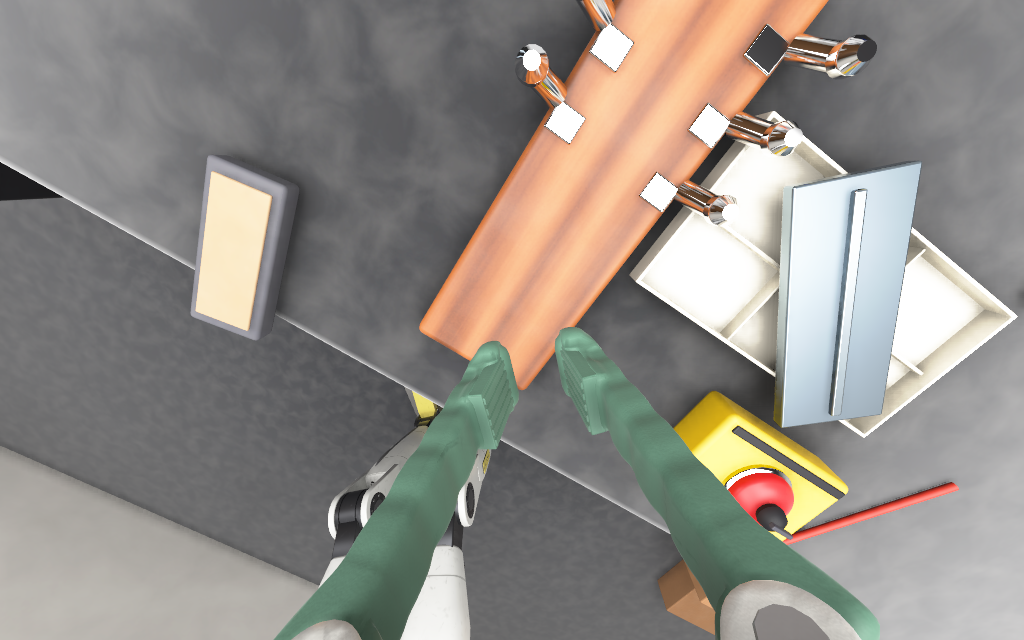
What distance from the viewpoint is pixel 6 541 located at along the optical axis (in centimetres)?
127.1

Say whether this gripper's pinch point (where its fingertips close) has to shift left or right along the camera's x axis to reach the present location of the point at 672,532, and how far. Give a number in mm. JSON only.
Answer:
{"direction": "right", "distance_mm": 28}

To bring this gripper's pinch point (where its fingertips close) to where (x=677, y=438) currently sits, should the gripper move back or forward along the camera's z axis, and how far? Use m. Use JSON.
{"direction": "back", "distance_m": 0.077}

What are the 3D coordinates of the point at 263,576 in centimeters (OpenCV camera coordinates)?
(-105.3, 108.7, 158.6)

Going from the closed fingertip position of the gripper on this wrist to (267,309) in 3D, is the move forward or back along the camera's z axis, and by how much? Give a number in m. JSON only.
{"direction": "forward", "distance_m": 0.146}

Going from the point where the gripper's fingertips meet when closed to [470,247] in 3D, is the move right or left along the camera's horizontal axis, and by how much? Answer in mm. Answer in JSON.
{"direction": "left", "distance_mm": 43}

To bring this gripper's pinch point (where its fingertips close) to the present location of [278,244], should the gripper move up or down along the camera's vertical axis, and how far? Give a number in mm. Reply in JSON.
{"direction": "up", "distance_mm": 82}

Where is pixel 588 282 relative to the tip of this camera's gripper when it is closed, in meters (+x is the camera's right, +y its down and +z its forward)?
(0.049, -0.051, 0.118)

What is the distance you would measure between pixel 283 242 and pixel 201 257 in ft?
0.214

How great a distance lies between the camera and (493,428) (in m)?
0.143

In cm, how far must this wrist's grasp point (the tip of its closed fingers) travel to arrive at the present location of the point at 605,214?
15.1

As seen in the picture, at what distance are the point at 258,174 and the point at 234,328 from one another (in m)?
0.133

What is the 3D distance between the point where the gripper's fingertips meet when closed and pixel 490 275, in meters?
0.136

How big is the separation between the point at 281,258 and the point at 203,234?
2.20 inches

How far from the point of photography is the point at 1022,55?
0.812ft

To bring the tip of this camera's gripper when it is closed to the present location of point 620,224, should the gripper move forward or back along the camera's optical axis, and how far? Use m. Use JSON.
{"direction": "forward", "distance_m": 0.101}

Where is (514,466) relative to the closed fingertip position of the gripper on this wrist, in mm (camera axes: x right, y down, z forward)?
(-2, 518, 1203)

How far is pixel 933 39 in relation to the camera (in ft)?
0.809

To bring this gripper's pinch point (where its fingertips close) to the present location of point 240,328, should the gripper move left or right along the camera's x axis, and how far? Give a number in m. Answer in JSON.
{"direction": "left", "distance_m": 0.243}

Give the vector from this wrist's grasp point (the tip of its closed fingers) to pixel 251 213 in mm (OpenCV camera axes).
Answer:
(-208, -102, 108)
